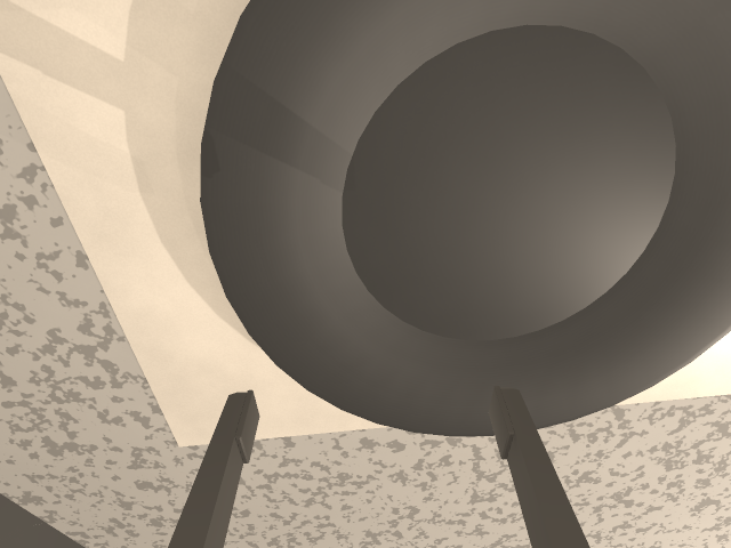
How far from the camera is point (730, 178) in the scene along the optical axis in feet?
0.53

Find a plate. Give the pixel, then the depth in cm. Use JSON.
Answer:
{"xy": [474, 200], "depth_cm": 16.7}

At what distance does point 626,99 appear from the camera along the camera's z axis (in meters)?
0.15

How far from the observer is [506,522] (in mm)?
292

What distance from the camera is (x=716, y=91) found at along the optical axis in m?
0.15

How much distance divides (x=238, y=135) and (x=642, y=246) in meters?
0.16

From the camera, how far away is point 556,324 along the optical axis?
0.657 feet

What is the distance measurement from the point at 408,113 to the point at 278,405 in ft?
0.51

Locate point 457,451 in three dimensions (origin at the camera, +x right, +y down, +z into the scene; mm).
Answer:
(53, 102, 252)

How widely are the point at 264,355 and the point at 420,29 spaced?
5.93 inches

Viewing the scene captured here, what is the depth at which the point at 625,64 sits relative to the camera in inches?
5.70

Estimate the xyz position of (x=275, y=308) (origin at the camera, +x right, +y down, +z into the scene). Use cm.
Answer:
(-3.6, 1.4, 17.5)

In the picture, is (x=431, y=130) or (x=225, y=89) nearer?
(x=225, y=89)

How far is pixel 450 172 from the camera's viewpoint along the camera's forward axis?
16.1 centimetres

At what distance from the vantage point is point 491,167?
0.528ft

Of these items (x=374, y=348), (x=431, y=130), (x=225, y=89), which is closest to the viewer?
(x=225, y=89)

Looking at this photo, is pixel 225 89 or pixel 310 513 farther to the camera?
pixel 310 513

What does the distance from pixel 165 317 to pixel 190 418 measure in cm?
6.5
